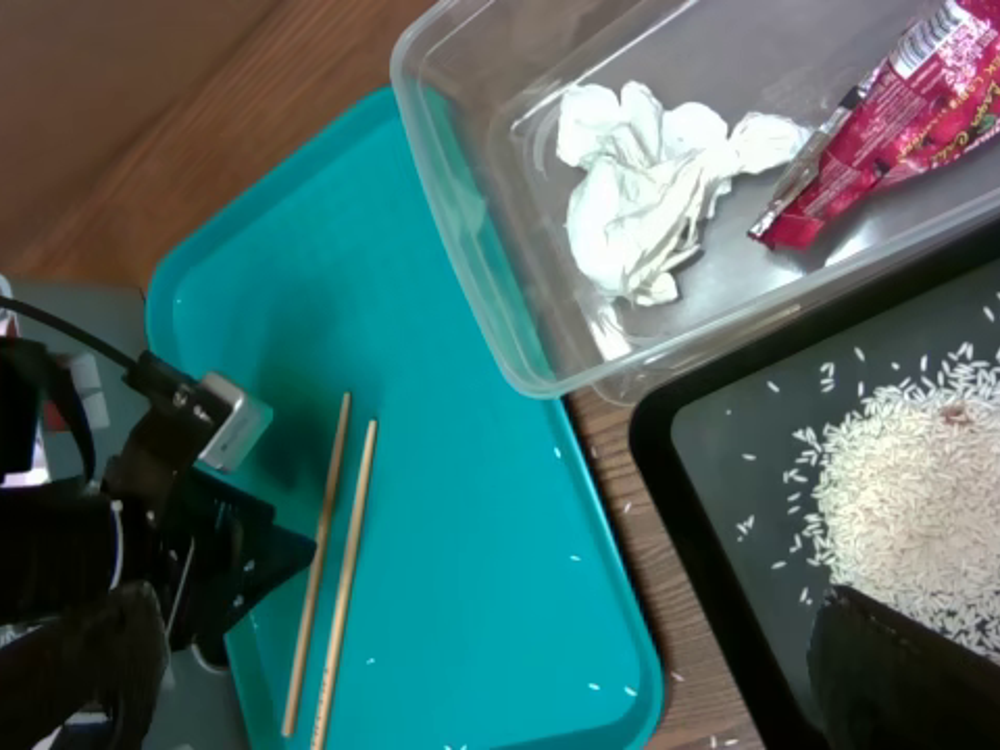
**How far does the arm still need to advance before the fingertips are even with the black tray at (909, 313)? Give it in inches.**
Roughly 8.2 in.

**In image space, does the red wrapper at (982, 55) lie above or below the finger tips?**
Above.

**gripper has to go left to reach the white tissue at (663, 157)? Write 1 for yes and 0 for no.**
0

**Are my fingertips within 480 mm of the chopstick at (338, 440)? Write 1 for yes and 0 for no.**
1

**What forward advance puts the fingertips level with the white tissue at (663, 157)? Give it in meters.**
Roughly 0.276 m.

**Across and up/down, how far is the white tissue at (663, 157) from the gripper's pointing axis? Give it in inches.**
Right 3.4 in; up 1.1 in.

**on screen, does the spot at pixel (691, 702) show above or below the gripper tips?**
Below.

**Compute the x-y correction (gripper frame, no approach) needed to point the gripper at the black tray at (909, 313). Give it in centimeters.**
Right 18.6 cm; down 2.8 cm.

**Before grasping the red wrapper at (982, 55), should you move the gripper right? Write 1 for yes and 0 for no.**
1

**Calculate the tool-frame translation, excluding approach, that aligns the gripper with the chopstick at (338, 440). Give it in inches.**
Left 3.8 in; down 6.1 in.

